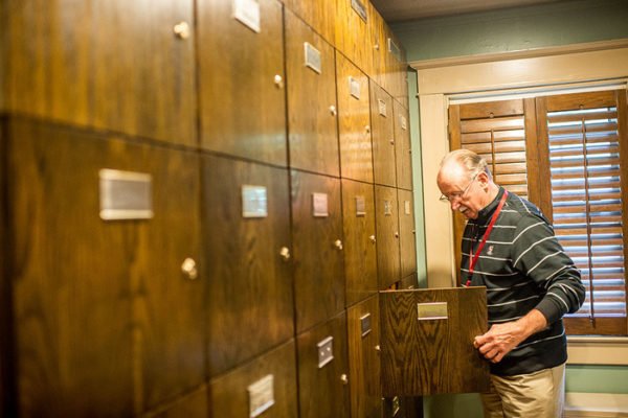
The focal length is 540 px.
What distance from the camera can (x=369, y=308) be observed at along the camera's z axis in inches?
97.7

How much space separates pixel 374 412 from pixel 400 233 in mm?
1142

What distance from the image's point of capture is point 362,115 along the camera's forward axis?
101 inches

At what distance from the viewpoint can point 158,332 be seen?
1.05 meters

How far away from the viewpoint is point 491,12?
374 centimetres

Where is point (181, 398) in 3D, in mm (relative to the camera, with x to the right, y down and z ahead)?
(-271, 389, 1105)

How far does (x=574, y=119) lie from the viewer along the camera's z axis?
355 cm

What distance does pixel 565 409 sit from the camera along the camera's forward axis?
346cm

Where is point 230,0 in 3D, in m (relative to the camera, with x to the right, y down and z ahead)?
(-0.21, -0.53, 1.38)

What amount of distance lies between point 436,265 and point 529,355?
4.93 feet

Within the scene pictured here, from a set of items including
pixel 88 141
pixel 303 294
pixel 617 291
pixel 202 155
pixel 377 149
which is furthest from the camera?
pixel 617 291

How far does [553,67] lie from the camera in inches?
143

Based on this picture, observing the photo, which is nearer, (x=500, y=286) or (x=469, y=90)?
(x=500, y=286)

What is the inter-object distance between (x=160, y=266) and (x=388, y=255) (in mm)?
2016

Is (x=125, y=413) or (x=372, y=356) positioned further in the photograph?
(x=372, y=356)

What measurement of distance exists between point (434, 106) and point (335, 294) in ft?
7.18

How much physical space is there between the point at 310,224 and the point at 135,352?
3.11 feet

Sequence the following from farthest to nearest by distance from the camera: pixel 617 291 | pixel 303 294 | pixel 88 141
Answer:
pixel 617 291, pixel 303 294, pixel 88 141

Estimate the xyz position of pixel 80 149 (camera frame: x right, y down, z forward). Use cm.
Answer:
(-38, -10, 87)

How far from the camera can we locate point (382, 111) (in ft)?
9.74

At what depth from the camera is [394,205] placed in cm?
315

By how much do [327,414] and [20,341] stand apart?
1.39 metres

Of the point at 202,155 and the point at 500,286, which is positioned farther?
the point at 500,286
